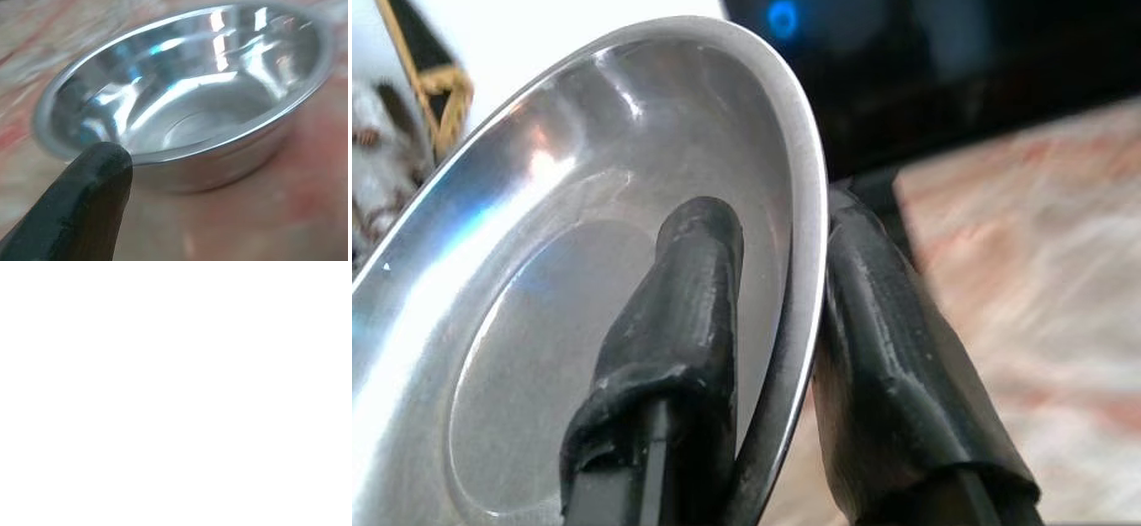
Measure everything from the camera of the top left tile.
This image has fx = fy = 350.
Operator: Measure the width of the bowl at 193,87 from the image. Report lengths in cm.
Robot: That'd be about 12.7 centimetres.
